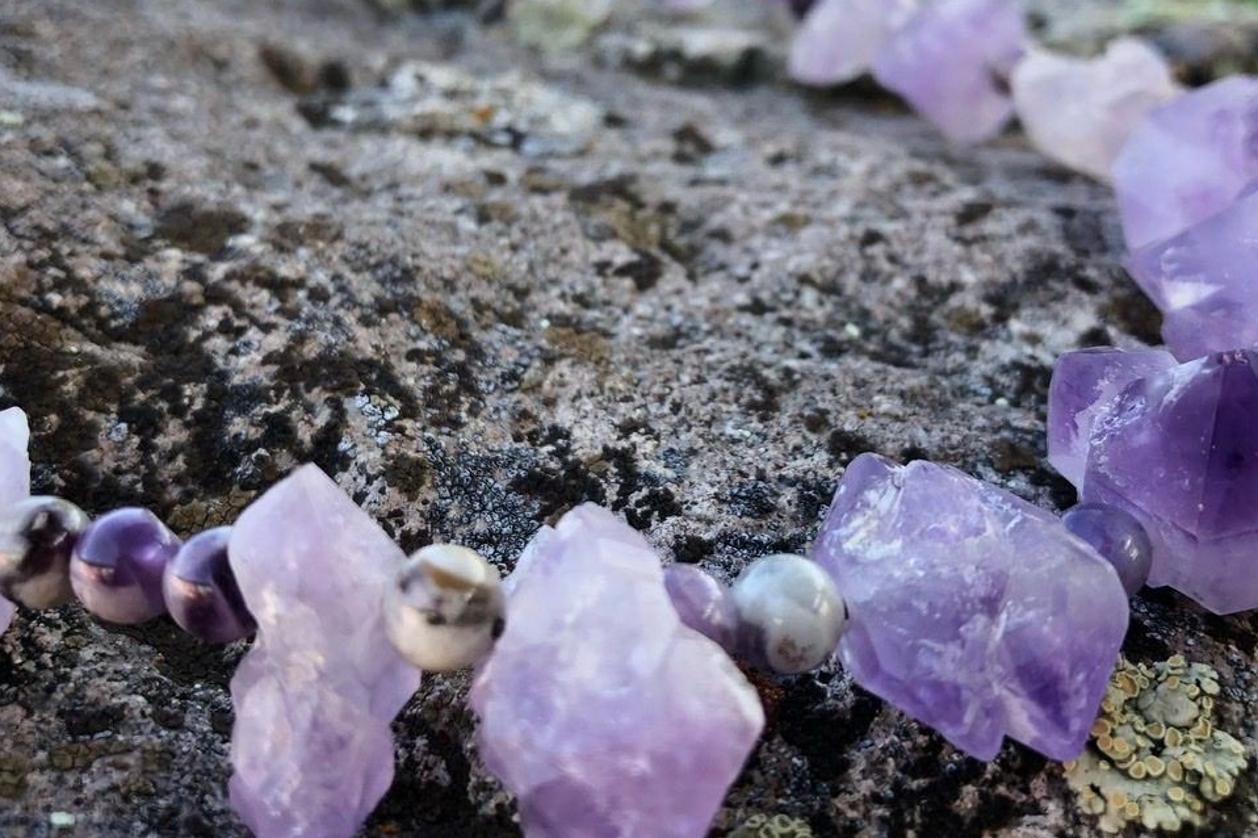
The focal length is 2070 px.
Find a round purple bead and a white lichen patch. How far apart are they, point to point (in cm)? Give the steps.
Round purple bead: pixel (124, 566), depth ≈ 13.8 cm
White lichen patch: pixel (1157, 749), depth ≈ 13.5 cm
Gap in the image plane ≈ 6.9 cm
Depth gap = 13.8 − 13.5 = 0.3 cm
Distance = √(gap in the image plane² + depth gap²) = √(6.9² + 0.3²) = 6.9 cm
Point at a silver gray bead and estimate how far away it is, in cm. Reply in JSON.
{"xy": [444, 608], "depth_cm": 13.2}
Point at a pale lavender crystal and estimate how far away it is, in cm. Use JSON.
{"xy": [313, 667], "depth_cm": 13.5}
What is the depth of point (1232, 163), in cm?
18.1
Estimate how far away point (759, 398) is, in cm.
16.2
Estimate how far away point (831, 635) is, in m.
0.137
